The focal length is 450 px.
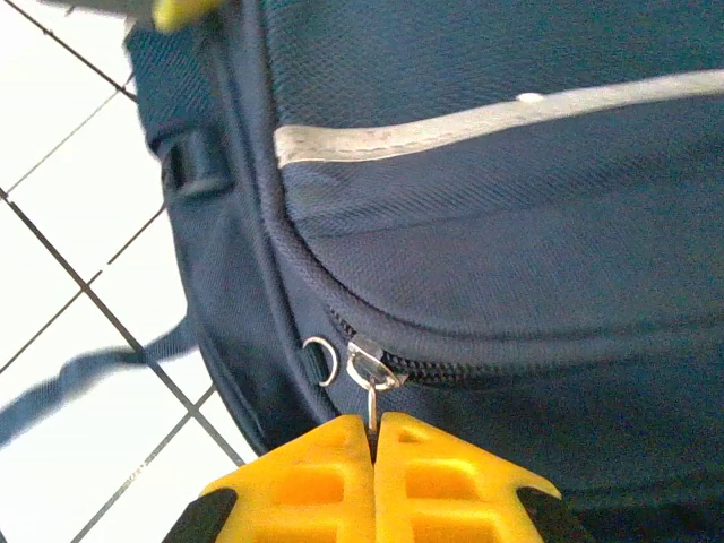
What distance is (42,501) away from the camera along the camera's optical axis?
0.675 ft

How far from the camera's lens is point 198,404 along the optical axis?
0.689 feet

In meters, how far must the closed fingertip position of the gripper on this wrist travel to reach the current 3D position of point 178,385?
0.15

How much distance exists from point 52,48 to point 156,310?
9.41 inches

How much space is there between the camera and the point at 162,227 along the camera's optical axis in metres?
0.25

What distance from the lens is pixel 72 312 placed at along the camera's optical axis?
0.787ft

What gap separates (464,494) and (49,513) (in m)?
0.22

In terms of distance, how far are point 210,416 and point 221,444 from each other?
0.044ft

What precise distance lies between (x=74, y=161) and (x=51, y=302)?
0.311ft

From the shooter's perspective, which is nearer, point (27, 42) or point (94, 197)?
point (94, 197)

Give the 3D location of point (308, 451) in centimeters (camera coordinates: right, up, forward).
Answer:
(-0.9, -2.9, 7.5)

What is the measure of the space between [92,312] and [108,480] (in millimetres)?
86

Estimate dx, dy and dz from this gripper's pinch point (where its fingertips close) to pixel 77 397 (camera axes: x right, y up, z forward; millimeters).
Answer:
(-145, -26, 129)

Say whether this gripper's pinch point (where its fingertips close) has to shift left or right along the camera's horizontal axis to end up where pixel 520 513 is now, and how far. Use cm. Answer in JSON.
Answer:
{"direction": "right", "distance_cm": 1.8}

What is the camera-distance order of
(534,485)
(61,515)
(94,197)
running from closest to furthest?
(534,485), (61,515), (94,197)

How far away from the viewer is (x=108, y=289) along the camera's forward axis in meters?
0.24

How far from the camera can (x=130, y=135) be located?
0.28m

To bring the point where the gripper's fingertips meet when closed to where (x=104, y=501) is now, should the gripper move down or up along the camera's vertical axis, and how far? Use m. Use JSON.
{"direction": "down", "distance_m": 0.068}

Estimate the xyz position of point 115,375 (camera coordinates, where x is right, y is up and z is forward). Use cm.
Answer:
(-12.3, -5.0, 22.2)

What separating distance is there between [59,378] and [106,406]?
34 mm

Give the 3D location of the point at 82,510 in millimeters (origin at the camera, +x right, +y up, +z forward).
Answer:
(-127, -107, 201)

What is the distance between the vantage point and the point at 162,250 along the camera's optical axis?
24.4 centimetres

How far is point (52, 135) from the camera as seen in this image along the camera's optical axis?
292mm

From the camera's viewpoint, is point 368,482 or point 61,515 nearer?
point 368,482

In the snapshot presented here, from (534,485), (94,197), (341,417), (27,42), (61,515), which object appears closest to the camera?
(534,485)

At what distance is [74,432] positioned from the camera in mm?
215

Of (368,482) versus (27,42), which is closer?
(368,482)
